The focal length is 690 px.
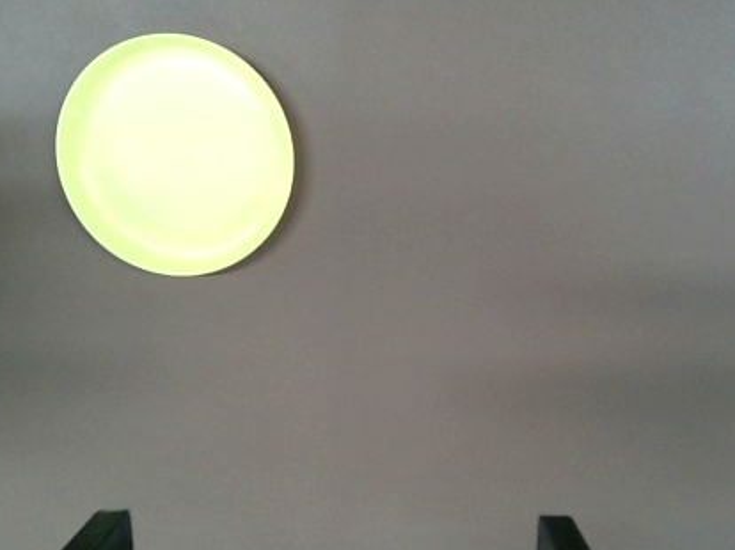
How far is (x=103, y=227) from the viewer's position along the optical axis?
21.84 inches

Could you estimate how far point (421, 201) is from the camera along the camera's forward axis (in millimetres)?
548

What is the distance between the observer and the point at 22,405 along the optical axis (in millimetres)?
602

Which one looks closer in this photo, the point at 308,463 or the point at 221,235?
the point at 221,235

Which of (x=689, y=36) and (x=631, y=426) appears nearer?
(x=689, y=36)

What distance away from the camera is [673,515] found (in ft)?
1.943

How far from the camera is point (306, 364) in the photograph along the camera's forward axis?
1.905 feet

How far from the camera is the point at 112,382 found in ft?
1.947

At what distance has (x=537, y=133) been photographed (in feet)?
1.747

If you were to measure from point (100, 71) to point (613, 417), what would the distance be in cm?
49.8

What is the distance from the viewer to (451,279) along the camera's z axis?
56.0cm

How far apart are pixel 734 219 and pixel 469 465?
11.73 inches

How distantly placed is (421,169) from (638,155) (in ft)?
0.557

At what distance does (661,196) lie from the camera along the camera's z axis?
537 mm

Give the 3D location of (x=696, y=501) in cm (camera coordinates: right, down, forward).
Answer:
(28.9, 19.9, 58.8)

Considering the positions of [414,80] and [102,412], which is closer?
[414,80]

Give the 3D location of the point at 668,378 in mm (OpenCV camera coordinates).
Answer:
(253, 87, 567)

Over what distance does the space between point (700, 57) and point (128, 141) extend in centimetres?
44.5

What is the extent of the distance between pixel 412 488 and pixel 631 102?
1.208ft

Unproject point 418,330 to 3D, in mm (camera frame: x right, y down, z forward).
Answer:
(42, 46, 570)

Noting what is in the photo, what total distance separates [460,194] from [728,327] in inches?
9.80
